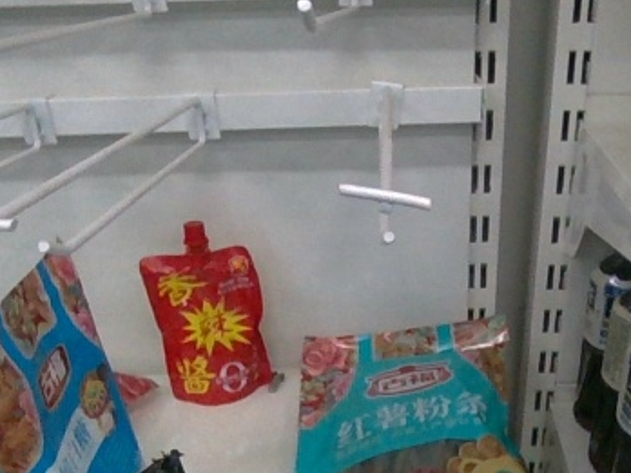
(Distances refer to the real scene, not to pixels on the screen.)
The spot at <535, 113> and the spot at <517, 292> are 18.2 cm apart.
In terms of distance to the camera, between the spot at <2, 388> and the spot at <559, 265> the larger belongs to the spot at <559, 265>.
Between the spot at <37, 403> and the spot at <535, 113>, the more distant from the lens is the spot at <535, 113>.
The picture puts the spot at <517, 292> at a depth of 72.2 cm.
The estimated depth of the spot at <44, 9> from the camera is 61.4 cm.
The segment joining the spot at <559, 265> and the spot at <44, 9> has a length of 48.6 cm.
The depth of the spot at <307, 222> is 68.0 cm.
